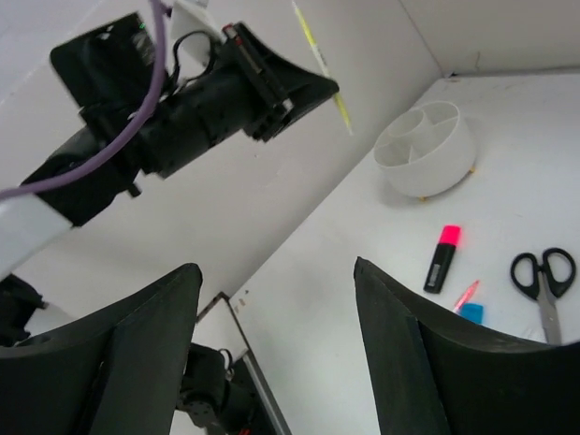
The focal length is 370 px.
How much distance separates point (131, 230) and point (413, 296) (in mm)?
718

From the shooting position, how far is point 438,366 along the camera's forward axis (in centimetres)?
6.5

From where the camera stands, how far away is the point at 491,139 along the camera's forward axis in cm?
60.8

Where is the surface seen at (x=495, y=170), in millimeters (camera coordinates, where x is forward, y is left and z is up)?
(561, -314, 71)

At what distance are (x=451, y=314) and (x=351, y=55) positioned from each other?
793mm

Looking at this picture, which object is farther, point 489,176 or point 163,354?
point 489,176

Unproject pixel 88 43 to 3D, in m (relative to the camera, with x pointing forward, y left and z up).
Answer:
(0.256, 0.141, 0.121)

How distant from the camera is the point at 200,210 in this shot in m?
0.768

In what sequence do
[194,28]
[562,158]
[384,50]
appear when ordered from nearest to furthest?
[194,28] < [562,158] < [384,50]

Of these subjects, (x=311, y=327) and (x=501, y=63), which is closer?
(x=311, y=327)

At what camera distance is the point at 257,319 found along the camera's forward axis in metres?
0.703

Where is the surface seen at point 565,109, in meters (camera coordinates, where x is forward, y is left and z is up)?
(0.549, -0.413, 0.161)

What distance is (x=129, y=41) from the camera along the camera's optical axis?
0.854 feet

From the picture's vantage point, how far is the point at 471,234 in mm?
514

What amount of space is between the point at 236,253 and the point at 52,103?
0.445 m

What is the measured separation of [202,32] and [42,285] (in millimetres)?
625

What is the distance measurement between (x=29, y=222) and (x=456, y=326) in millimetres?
345

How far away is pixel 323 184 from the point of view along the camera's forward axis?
2.782 ft

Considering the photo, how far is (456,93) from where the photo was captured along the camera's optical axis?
761mm

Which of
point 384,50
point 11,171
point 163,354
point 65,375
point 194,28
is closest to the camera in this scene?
point 65,375

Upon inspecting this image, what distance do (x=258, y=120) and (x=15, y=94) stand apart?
525 millimetres

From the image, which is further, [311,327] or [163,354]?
[311,327]

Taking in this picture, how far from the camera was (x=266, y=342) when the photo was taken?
0.645 meters
